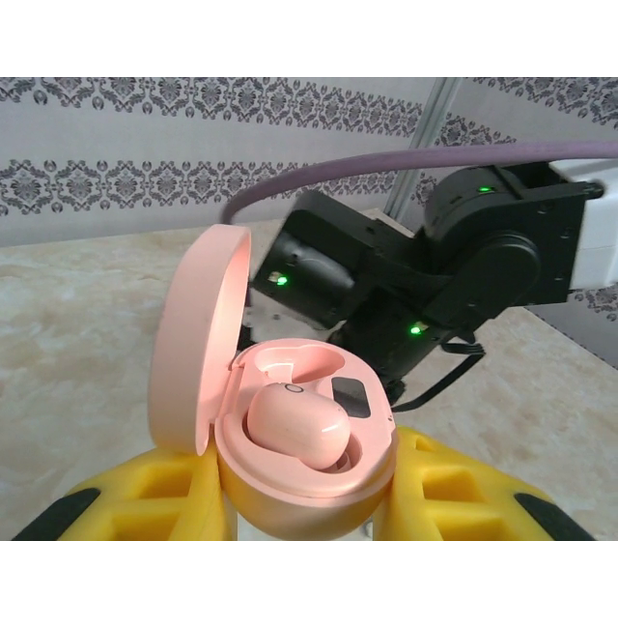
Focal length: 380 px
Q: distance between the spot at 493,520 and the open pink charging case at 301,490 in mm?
30 millimeters
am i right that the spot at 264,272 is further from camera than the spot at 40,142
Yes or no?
no
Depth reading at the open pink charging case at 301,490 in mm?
65 millimeters
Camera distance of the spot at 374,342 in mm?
234 millimeters
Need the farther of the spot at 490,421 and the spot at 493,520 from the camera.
the spot at 490,421
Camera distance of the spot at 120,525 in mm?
57 millimeters
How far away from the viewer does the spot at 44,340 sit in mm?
385 millimeters
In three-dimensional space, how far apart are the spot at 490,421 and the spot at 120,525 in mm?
482 millimeters
